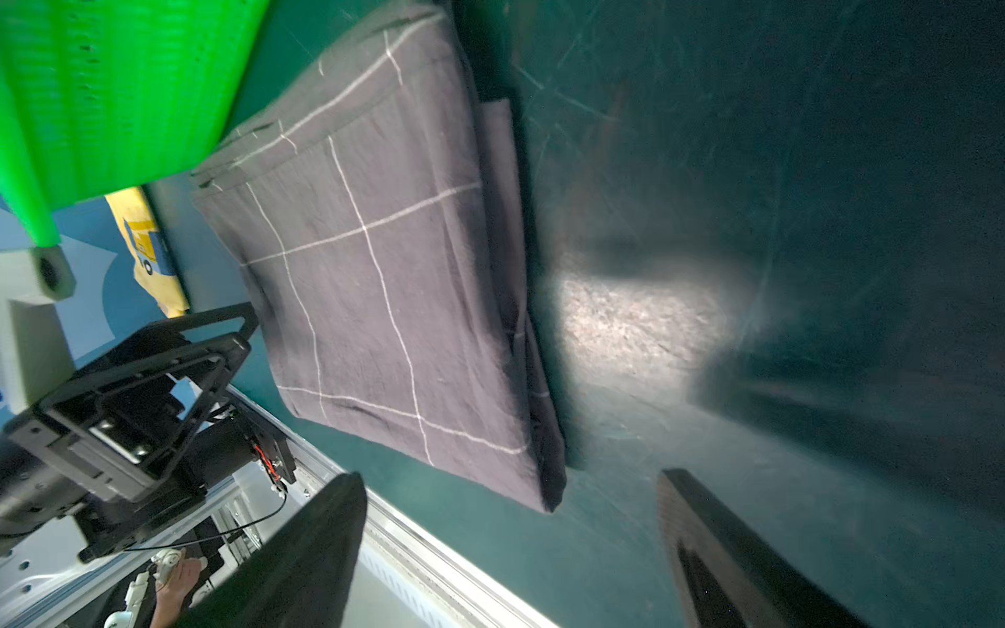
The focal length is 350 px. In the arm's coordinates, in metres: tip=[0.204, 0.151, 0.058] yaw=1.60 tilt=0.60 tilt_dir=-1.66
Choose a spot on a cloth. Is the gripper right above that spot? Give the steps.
Cloth: at (357, 197)
Spot straight below the gripper: (582, 394)
Error right in the image ≈ -0.099 m
Error up in the image ≈ 0.065 m
Image right, in the arm's axes = (cos(yaw), sin(yaw)) = (cos(1.60), sin(1.60)) = (-0.029, 1.000)
Image up, in the arm's axes = (-sin(yaw), cos(yaw)) = (-1.000, -0.029)
Move = error right * image right + error up * image up = -0.099 * (-0.029, 1.000) + 0.065 * (-1.000, -0.029) = (-0.062, -0.101) m
New position = tip + move = (0.204, 0.151) + (-0.062, -0.101) = (0.142, 0.050) m
Length of the move = sqrt((-0.062)^2 + (-0.101)^2) = 0.119 m
Lined up (within 0.02 m)? 0.119 >= 0.02, so no
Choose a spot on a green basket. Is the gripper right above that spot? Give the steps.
Green basket: at (120, 75)
Spot straight below the gripper: (582, 394)
Error right in the image ≈ -0.207 m
Error up in the image ≈ 0.110 m
Image right, in the arm's axes = (cos(yaw), sin(yaw)) = (cos(1.60), sin(1.60)) = (-0.029, 1.000)
Image up, in the arm's axes = (-sin(yaw), cos(yaw)) = (-1.000, -0.029)
Move = error right * image right + error up * image up = -0.207 * (-0.029, 1.000) + 0.110 * (-1.000, -0.029) = (-0.104, -0.210) m
New position = tip + move = (0.204, 0.151) + (-0.104, -0.210) = (0.100, -0.059) m
Length of the move = sqrt((-0.104)^2 + (-0.210)^2) = 0.234 m
Lined up (within 0.02 m)? 0.234 >= 0.02, so no
